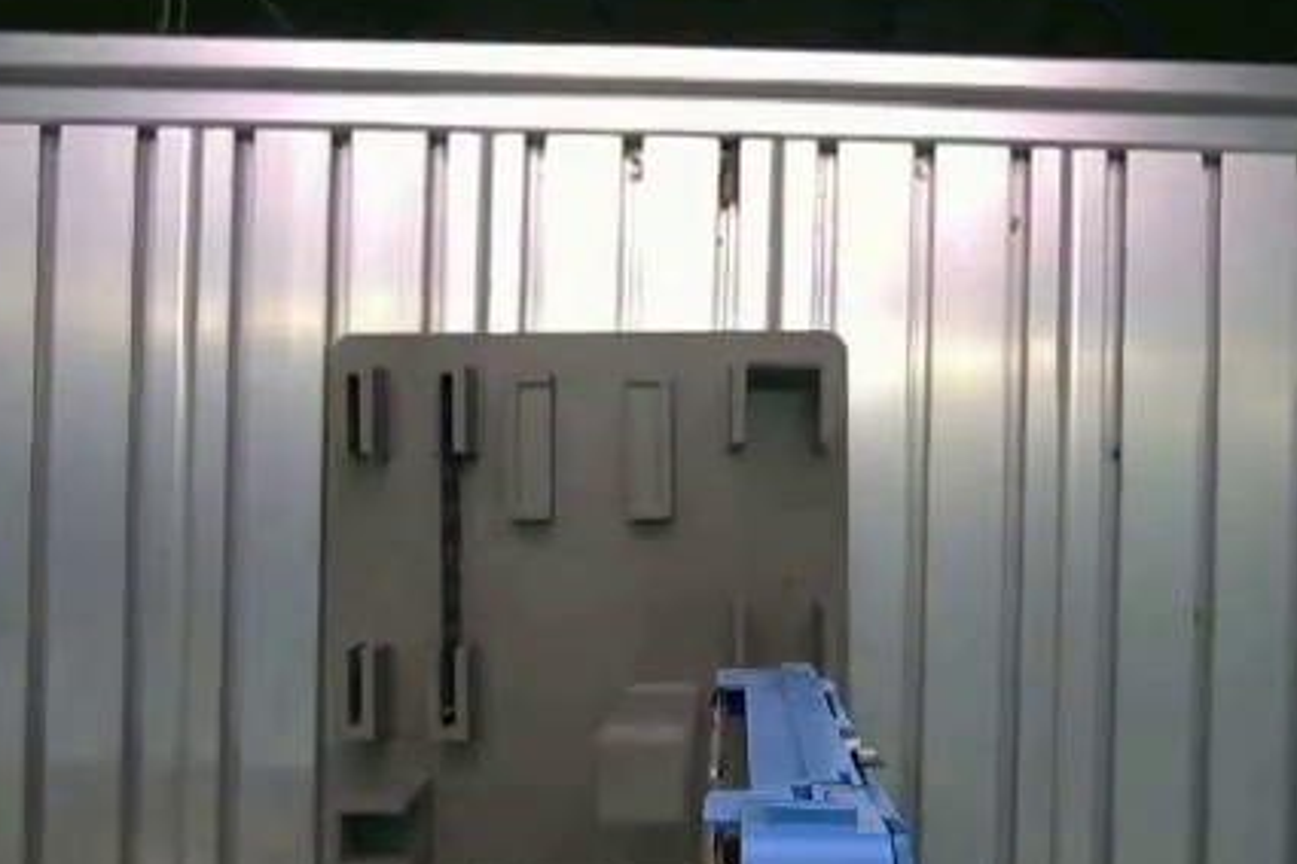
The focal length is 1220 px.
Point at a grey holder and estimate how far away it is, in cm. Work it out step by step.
Location: (581, 523)
Opposite edges: (328, 604), (843, 604)
Size in the image = 843 - 328 = 515 px
Real size ~ 20.8 cm
Depth = focal length * real size / size in the image = 1220 * 20.8 / 515 = 49.3 cm
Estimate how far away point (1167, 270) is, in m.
0.502
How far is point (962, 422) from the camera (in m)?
0.500
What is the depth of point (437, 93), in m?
0.500
